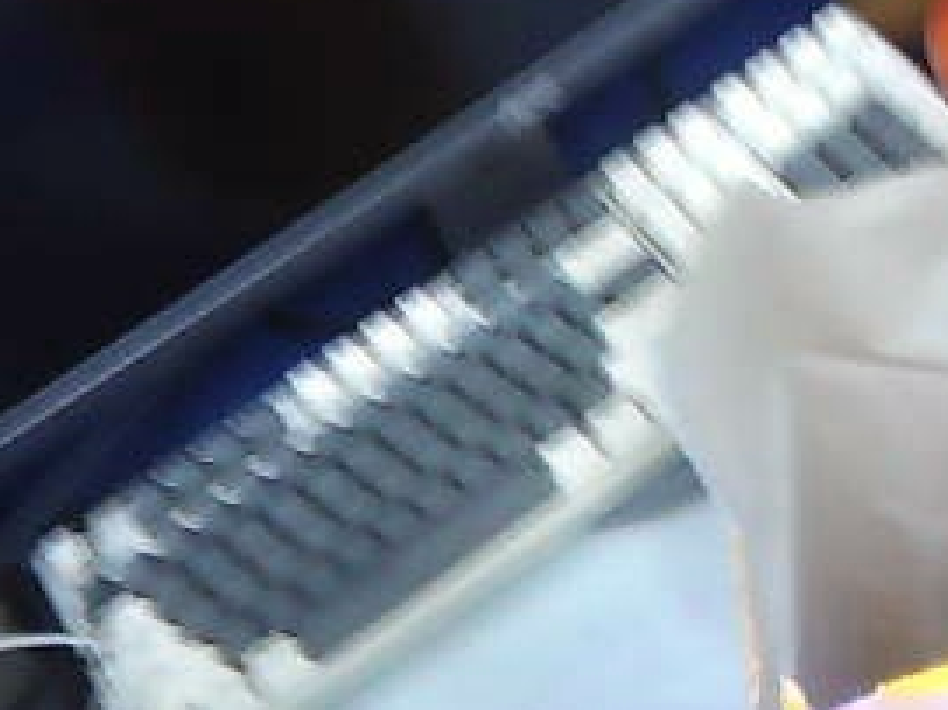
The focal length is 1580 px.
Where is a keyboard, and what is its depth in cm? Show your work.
Pixel: (460, 431)
Edge pixels: (99, 681), (943, 105)
Size in the image = √((943 − 99)² + (681 − 105)²) = 1022 px
Physical size ≈ 43.2 cm
Depth = focal length × physical size / size in the image = 1580 × 43.2 / 1022 = 66.8 cm
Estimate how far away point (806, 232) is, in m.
0.35
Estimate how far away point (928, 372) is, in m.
0.39
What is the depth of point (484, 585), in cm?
64.5
